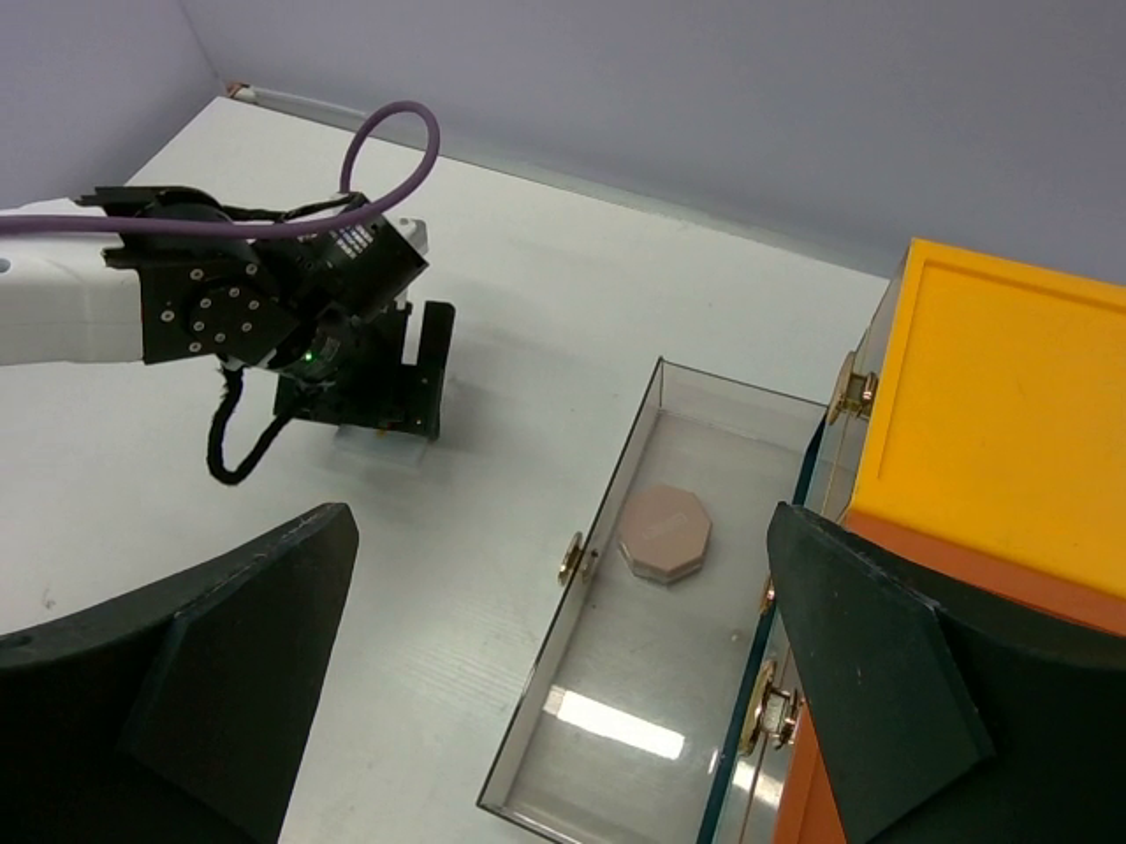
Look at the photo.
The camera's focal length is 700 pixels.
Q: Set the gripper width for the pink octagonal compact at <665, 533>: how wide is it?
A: 63 millimetres
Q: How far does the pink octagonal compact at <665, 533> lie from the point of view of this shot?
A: 496 millimetres
